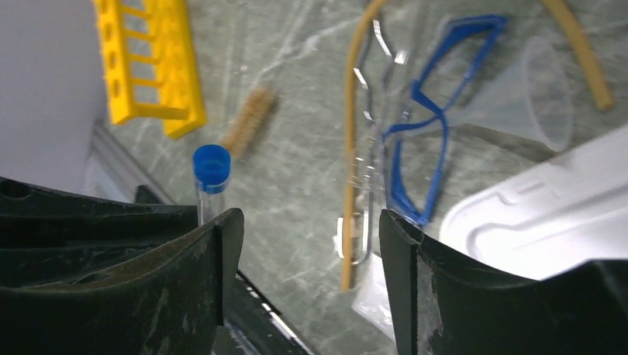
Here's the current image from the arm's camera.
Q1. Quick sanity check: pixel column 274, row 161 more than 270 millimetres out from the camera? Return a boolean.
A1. True

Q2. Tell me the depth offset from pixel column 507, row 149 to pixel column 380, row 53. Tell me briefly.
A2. It's 51 millimetres deeper.

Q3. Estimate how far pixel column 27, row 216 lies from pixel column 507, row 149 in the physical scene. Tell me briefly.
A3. Straight line: 254 millimetres.

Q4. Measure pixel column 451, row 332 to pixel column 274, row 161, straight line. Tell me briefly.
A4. Straight line: 294 millimetres.

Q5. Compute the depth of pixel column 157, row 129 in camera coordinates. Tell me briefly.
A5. Close to 492 millimetres.

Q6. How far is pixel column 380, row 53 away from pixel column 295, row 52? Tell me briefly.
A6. I get 93 millimetres.

